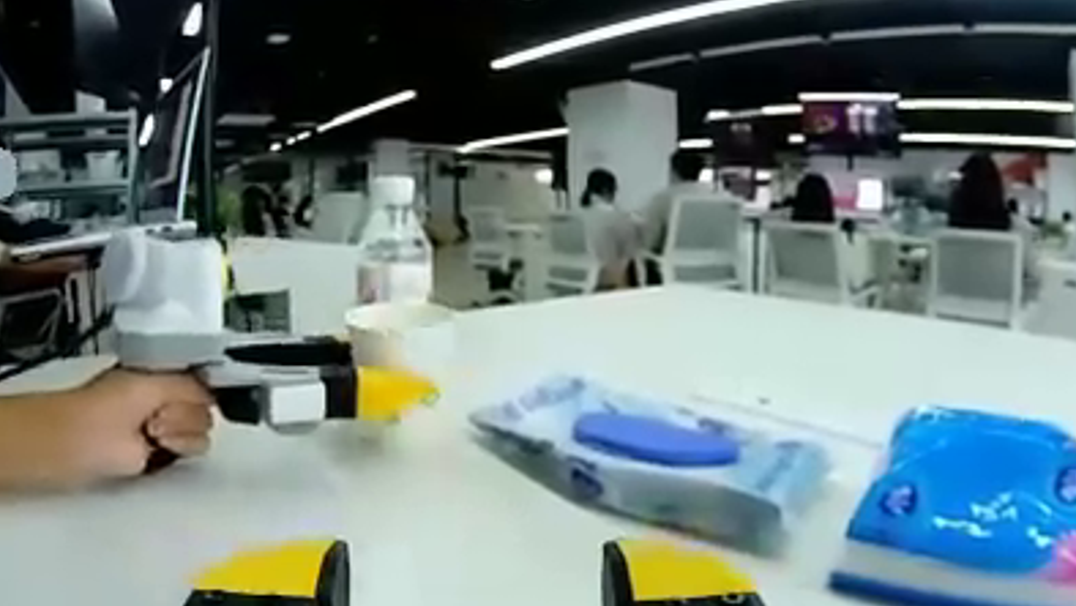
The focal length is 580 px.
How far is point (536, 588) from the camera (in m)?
0.228
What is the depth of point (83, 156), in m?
3.973
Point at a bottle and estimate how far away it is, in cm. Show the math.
Position in the image: (391, 249)
Opposite edges: (395, 176), (395, 301)
Size in pixels = 301 - 176 = 125 px
Actual size ≈ 10.0 cm
Depth = focal length × actual size / size in pixels = 580 × 10.0 / 125 = 46.4 cm
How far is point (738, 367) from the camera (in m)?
0.567
